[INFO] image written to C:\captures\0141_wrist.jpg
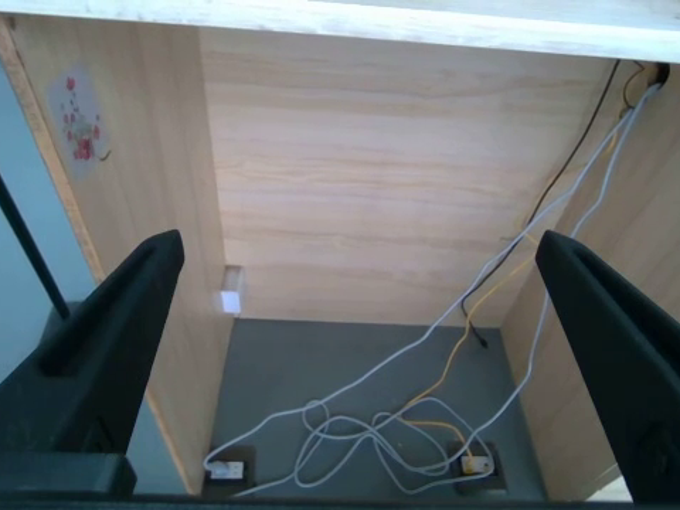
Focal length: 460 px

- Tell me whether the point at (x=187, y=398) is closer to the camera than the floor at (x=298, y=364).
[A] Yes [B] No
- A
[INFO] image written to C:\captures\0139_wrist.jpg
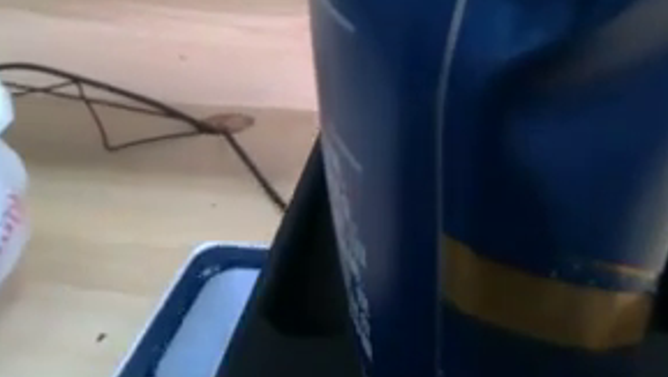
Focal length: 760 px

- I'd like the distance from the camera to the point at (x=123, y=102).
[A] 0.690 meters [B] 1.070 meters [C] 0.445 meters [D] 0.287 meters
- A
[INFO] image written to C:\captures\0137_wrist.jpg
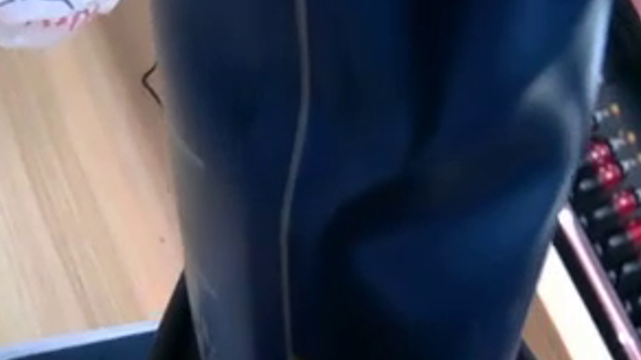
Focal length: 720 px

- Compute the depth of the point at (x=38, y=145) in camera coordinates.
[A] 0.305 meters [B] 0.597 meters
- A
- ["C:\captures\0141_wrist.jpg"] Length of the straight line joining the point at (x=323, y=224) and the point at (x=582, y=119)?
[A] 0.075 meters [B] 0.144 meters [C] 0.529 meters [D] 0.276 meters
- C
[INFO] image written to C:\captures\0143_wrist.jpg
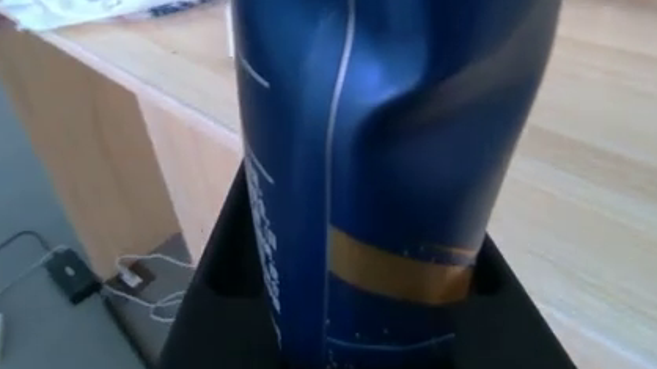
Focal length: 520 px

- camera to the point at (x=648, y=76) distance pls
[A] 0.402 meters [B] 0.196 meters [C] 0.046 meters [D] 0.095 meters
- A
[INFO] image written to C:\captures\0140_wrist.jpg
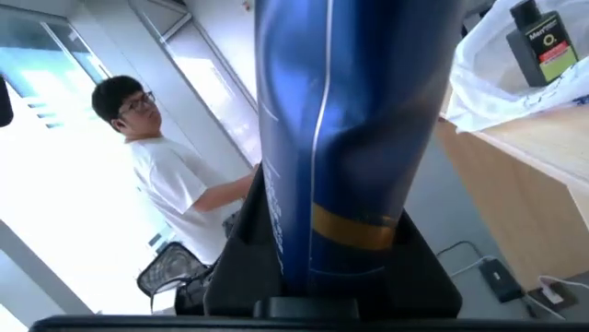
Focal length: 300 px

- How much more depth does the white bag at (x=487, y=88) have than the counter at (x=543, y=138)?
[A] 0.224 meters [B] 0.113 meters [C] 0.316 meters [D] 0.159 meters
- D
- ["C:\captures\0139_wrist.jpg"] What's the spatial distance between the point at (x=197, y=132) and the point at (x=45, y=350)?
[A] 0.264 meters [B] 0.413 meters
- A
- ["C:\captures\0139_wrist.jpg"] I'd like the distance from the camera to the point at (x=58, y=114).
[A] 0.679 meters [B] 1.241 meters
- A
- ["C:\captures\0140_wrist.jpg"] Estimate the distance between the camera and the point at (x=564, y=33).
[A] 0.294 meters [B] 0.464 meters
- B
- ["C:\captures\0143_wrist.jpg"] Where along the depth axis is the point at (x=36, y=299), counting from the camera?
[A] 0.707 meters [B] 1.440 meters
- B
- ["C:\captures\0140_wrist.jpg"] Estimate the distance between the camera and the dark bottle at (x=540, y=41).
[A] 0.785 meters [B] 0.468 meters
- B
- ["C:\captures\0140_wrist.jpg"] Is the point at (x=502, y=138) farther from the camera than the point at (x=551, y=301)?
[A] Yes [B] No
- B
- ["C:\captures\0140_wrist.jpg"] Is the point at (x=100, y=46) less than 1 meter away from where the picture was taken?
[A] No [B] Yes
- A
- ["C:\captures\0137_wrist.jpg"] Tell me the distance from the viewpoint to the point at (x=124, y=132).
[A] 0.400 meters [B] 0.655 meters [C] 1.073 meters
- A
